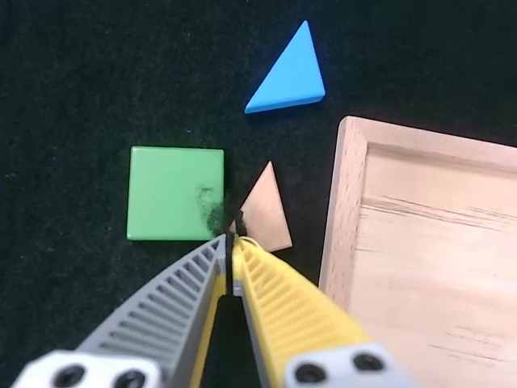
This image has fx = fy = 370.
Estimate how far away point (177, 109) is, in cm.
15.0
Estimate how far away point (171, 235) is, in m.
0.135
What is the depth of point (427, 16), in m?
0.167
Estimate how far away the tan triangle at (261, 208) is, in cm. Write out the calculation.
Physical size ≈ 1.7 cm
Endpoints: (239, 214), (281, 203)
Size in the image = sqrt((281 - 239)^2 + (214 - 203)^2) = 43 px
Distance from the camera = focal length * physical size / size in the image = 370 * 1.7 / 43 = 14.6 cm
